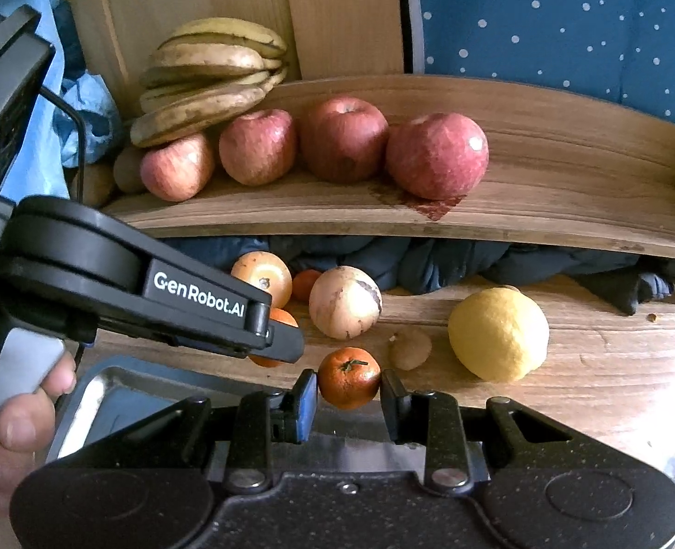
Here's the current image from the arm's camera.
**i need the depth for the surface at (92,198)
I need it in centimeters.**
~29.1 centimeters

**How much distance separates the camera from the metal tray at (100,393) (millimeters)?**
~215 millimeters

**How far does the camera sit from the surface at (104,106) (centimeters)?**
~26.3 centimeters

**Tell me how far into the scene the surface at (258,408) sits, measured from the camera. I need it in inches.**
~3.3 inches

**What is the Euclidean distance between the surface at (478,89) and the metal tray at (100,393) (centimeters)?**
~38.4 centimeters

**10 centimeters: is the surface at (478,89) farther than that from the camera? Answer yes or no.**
yes

